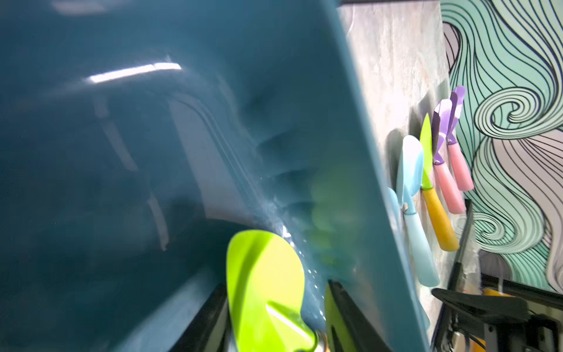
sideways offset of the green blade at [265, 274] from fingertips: 0.7 cm to the left
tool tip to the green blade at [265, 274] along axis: 1.3 cm
